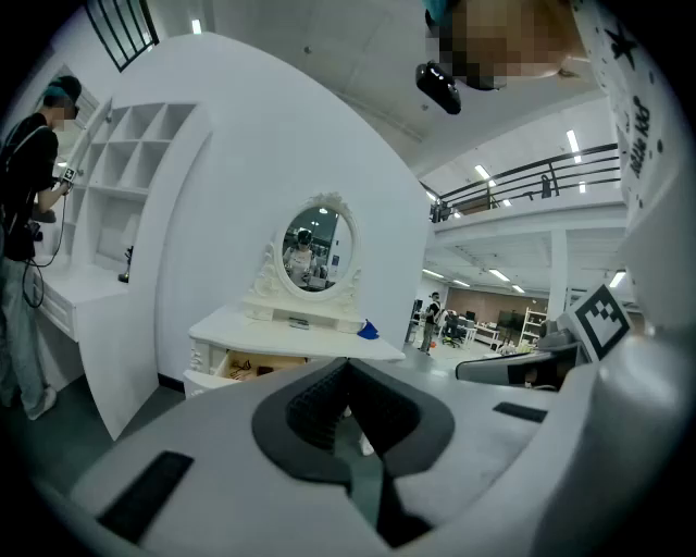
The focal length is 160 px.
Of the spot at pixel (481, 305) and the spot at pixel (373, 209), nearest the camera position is the spot at pixel (373, 209).
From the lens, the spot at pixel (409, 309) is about 135.4 cm away.
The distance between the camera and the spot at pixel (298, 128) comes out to 92.0 cm.
